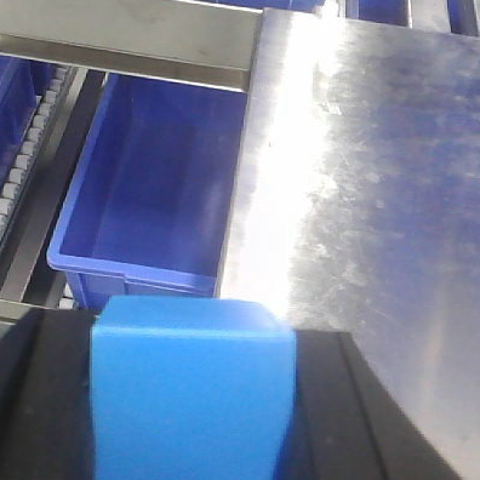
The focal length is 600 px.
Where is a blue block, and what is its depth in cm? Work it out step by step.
Position in the image: (193, 373)
Edge pixels: (93, 413), (291, 415)
Apparent size = √((291 − 93)² + (415 − 413)²) = 198 px
True size ≈ 3.1 cm
Distance = focal length × true size / apparent size = 600 × 3.1 / 198 = 9.4 cm
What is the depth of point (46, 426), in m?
0.08
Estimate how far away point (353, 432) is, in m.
0.09
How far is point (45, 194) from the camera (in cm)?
110.8
